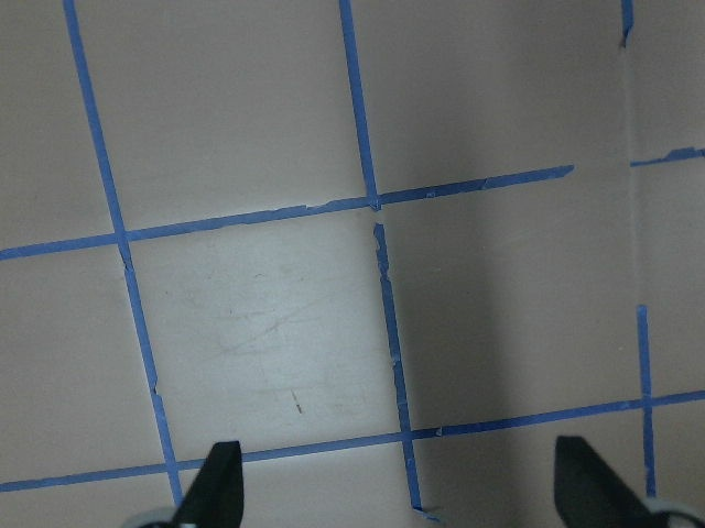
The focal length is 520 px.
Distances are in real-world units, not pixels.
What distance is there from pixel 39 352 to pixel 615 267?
56.5cm

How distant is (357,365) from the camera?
1.668 feet

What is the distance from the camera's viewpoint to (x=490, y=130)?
1.523 ft

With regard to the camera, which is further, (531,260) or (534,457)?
(534,457)

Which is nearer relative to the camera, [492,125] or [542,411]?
[492,125]

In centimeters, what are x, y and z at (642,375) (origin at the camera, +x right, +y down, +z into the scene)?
(27.9, 11.2, 50.9)

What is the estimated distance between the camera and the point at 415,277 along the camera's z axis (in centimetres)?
49.1

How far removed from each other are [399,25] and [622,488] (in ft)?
1.380

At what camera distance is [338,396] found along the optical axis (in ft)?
1.688

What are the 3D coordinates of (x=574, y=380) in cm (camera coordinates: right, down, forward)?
(21.1, 11.6, 51.0)

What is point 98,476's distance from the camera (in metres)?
0.532

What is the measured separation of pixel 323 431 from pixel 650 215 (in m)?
0.378

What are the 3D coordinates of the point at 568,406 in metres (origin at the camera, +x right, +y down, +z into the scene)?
(0.208, 0.144, 0.515)

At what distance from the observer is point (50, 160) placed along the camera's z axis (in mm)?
469

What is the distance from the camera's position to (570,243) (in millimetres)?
484

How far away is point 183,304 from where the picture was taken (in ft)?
1.630

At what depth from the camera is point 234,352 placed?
1.662ft

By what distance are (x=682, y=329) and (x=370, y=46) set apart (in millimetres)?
399

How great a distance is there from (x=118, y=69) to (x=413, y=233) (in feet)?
0.987

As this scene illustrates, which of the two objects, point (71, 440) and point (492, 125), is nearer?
point (492, 125)

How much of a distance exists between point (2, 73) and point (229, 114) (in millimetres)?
202
